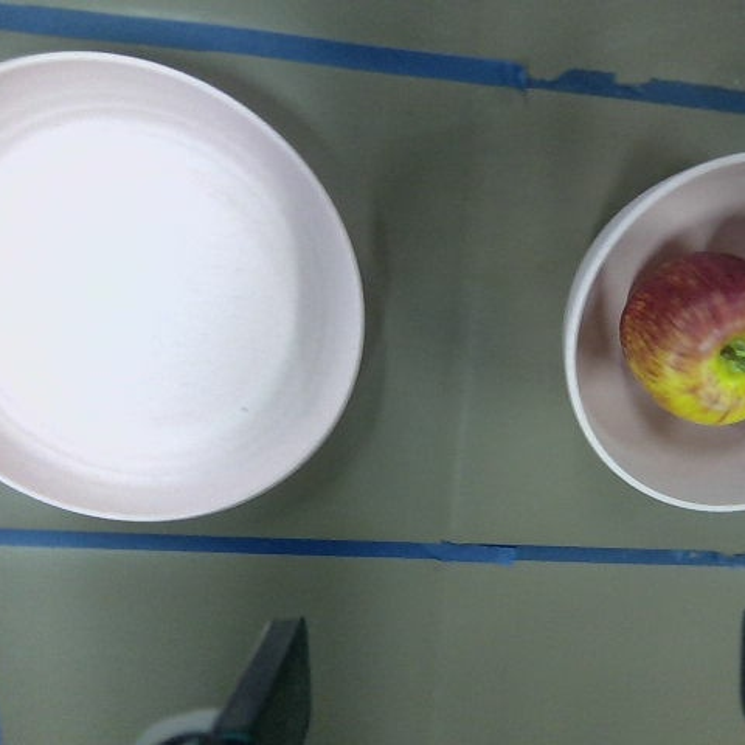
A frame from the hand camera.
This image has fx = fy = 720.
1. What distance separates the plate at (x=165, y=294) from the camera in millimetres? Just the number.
320
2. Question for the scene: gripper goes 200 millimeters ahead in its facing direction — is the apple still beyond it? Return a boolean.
false
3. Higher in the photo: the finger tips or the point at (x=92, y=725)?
the finger tips
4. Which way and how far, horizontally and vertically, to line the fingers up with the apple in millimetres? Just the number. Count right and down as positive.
(85, -61)
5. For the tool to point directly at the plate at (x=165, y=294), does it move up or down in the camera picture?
up
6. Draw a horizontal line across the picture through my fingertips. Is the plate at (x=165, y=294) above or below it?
above
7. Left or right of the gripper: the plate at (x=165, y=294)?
left
